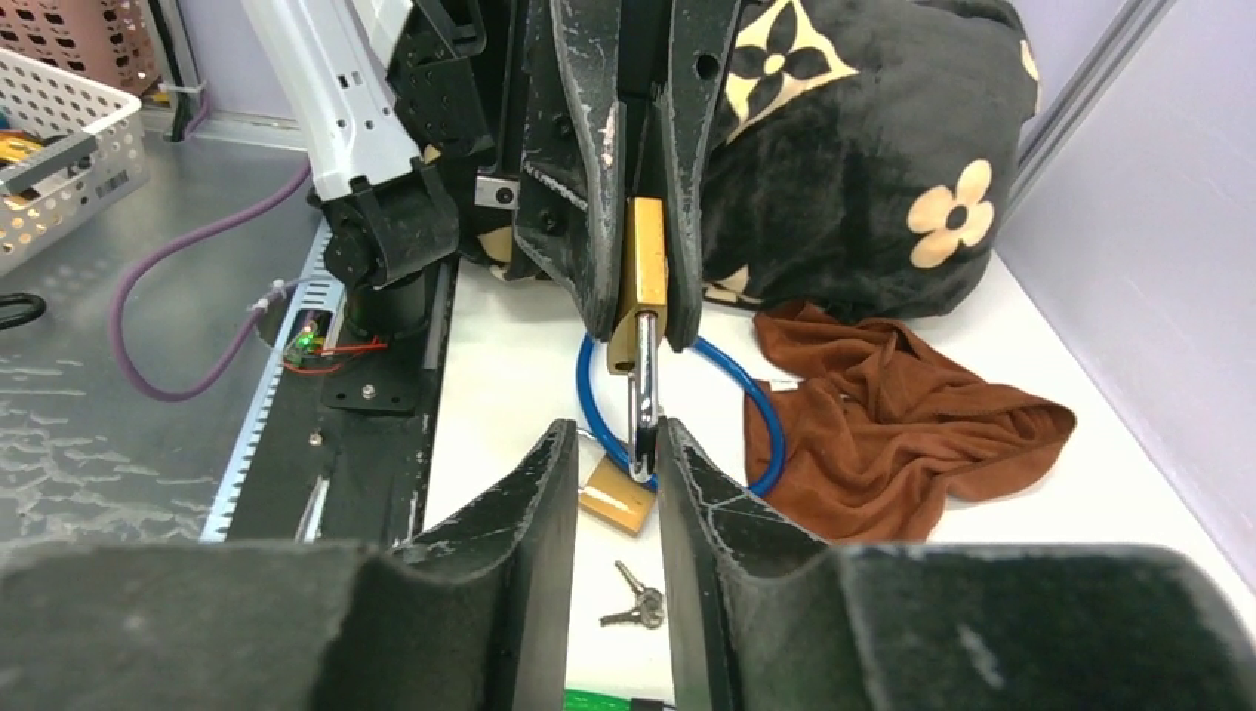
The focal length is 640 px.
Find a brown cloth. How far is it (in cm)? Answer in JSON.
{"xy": [908, 433], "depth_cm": 56.5}
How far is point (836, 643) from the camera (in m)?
0.03
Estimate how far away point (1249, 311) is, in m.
0.60
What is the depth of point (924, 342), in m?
0.66
